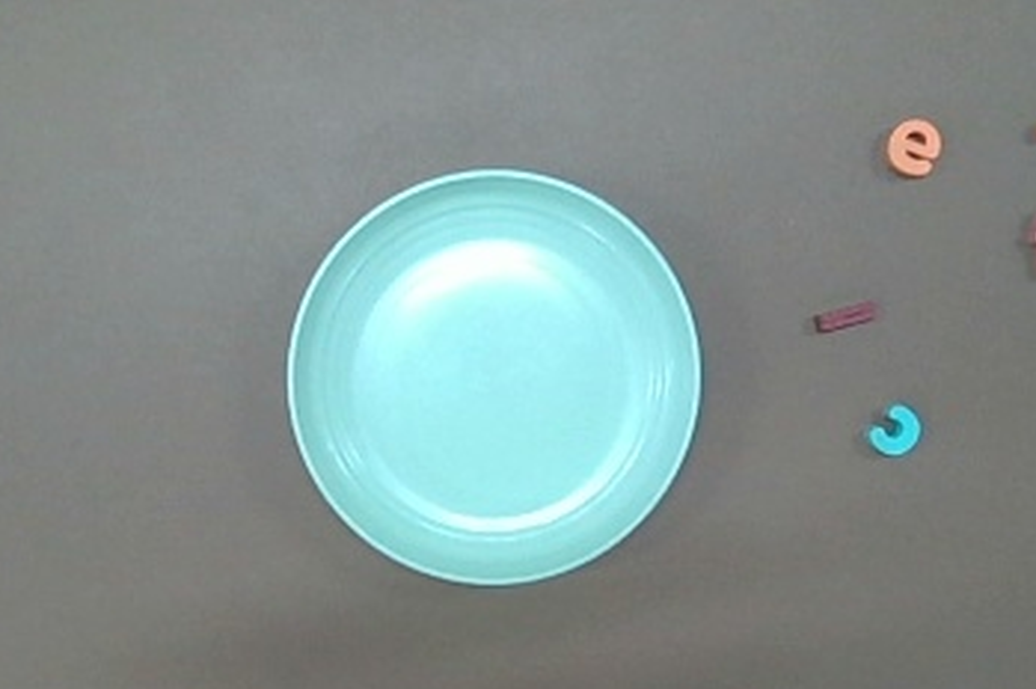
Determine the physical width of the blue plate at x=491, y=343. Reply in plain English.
The estimated width of the blue plate at x=491, y=343 is 19.6 cm.
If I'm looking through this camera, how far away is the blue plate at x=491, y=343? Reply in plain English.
The camera sees the blue plate at x=491, y=343 at a depth of 56.8 cm.
